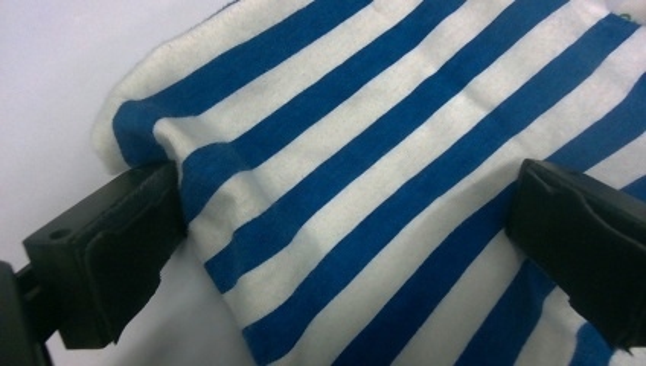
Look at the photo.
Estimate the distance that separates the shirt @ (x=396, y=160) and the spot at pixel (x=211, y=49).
5.6cm.
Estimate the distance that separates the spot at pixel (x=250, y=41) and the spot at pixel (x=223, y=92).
1.5cm.
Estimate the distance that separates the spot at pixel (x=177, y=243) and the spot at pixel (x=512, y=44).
10.6cm.
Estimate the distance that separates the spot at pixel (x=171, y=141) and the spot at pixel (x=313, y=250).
4.3cm.
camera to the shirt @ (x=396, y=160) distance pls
8.7cm.
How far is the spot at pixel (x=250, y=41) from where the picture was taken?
8.7cm.
